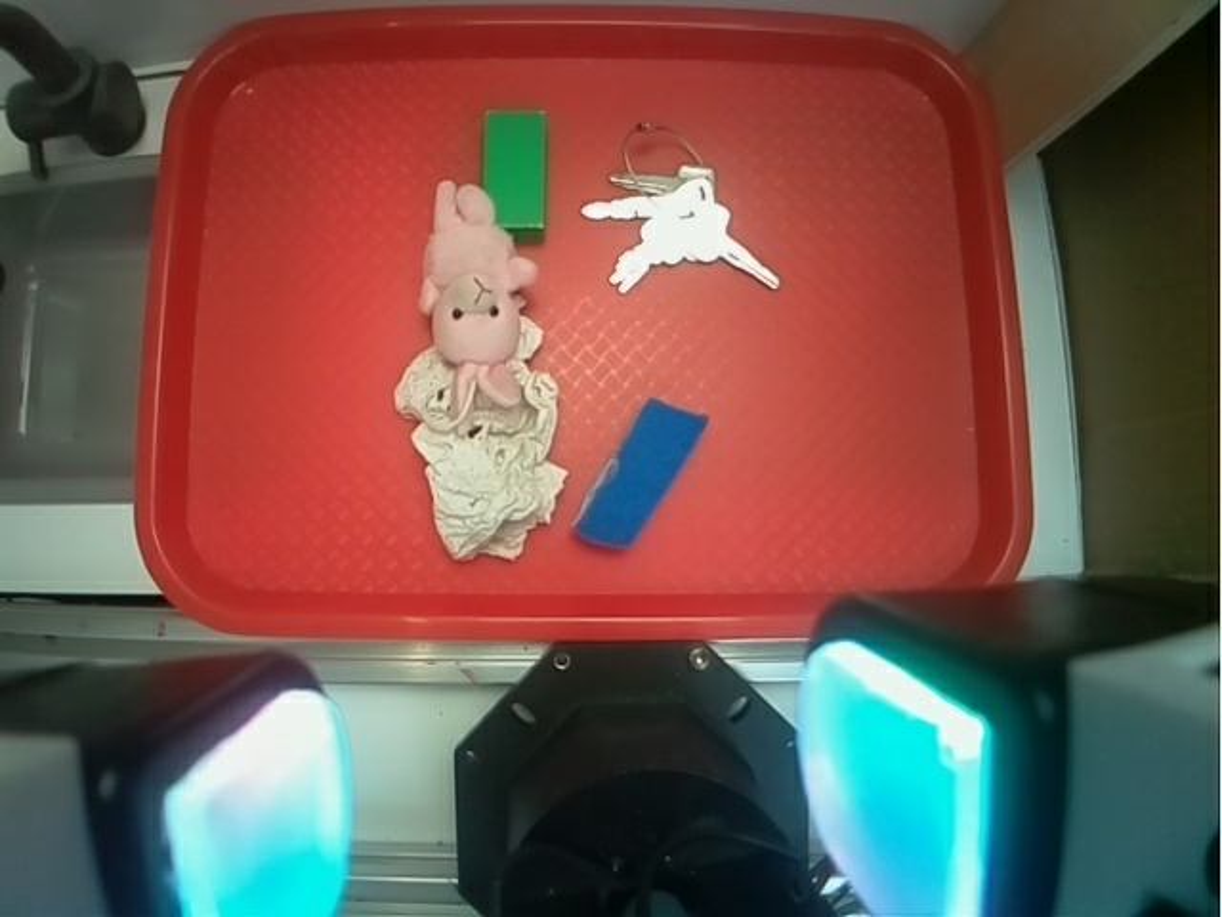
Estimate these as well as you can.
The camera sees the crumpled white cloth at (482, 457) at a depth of 28.8 cm.
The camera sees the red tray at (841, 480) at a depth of 30.4 cm.
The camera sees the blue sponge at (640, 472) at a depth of 29.2 cm.
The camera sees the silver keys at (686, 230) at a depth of 31.2 cm.
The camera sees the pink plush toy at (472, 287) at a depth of 28.0 cm.
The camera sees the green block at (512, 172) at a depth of 30.5 cm.
